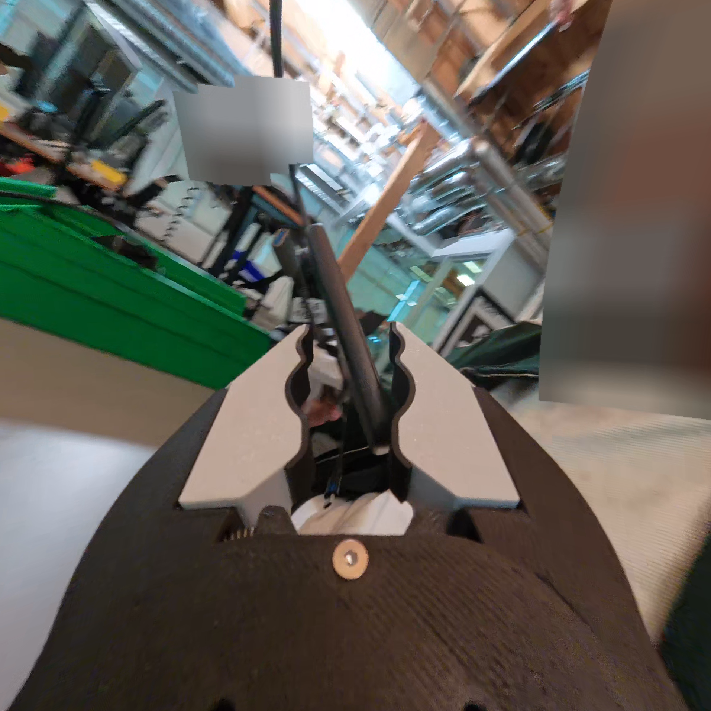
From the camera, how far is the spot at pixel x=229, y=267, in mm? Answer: 2966 mm from the camera.
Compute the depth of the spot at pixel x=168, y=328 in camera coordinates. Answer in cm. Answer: 33.0 cm or so.
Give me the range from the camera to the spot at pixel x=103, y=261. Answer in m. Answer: The depth is 0.279 m.
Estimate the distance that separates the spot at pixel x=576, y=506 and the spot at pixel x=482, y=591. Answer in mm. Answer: Best guess: 31 mm.
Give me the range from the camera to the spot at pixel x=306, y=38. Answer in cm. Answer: That's 350.7 cm.
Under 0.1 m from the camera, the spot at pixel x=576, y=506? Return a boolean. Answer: True
